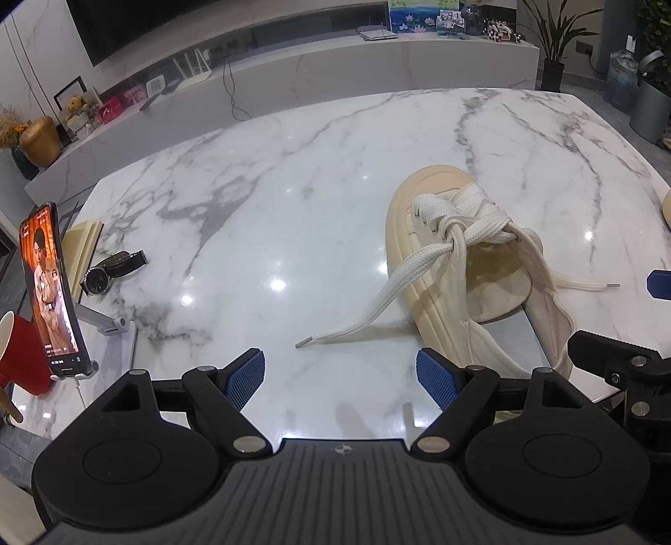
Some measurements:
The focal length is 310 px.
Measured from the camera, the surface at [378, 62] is 120.5 cm away.
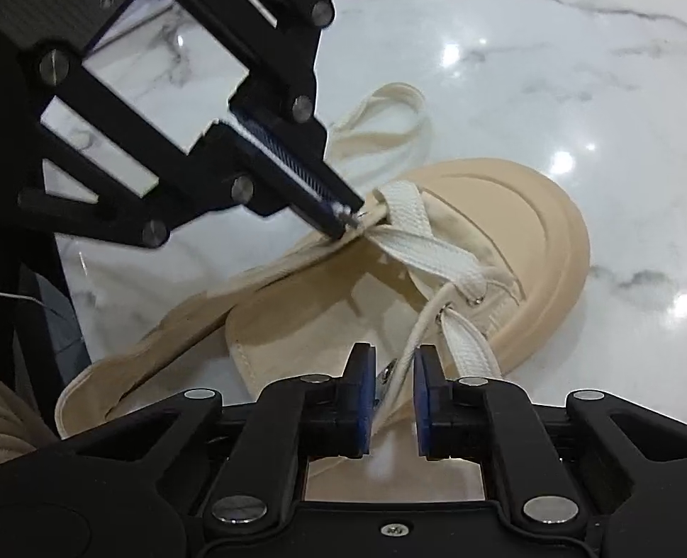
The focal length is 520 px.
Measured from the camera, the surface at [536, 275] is 19.8 cm away.
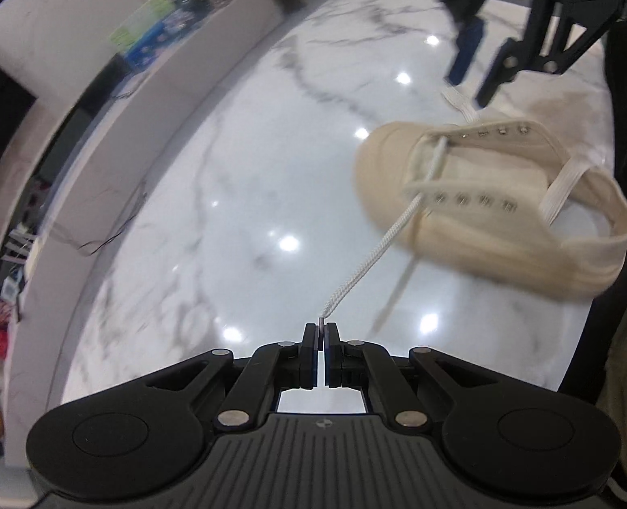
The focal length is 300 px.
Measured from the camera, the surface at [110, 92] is 110.3 cm away.
